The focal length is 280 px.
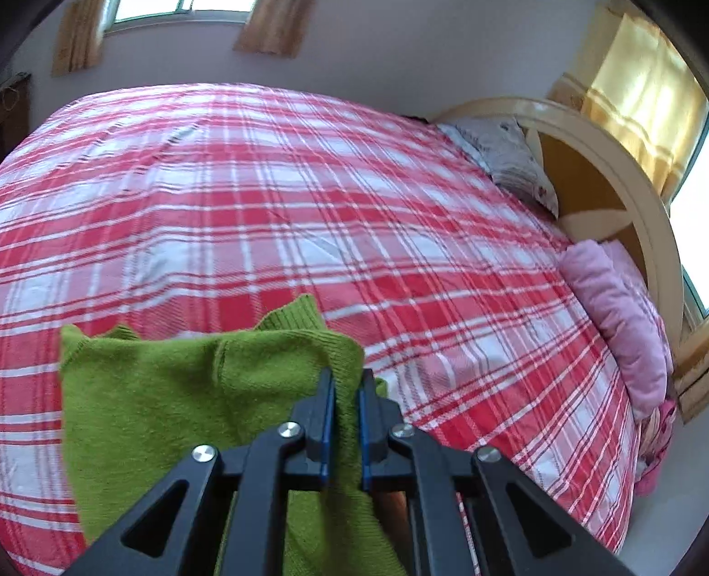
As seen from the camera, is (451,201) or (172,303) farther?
(451,201)

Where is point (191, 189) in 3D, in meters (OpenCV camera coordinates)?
(-0.204, -0.128, 0.293)

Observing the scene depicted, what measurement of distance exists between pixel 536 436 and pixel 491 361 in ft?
0.376

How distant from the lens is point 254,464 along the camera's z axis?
59mm

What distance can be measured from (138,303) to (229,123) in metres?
0.464

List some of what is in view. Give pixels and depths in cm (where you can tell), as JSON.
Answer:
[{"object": "cream headboard", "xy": [628, 186]}, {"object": "small green knitted sweater", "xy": [171, 396], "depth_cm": 14.0}, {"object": "rolled pink blanket", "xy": [623, 323]}, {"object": "grey pillow", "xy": [513, 154], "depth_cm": 90.5}]

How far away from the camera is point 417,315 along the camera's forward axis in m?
0.290

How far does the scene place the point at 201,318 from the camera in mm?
200

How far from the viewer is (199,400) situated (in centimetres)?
14.3

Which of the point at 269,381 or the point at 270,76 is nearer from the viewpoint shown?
the point at 269,381

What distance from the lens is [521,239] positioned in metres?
0.609

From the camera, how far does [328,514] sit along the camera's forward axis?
0.084 meters

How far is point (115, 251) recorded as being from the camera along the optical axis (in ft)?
0.658

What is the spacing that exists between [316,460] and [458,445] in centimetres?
20.1

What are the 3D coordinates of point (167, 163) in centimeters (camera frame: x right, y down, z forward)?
(-27.2, -18.9, 31.3)

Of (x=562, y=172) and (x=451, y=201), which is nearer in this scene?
(x=451, y=201)

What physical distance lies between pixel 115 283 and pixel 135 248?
4.5cm

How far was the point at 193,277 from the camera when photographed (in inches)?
8.55
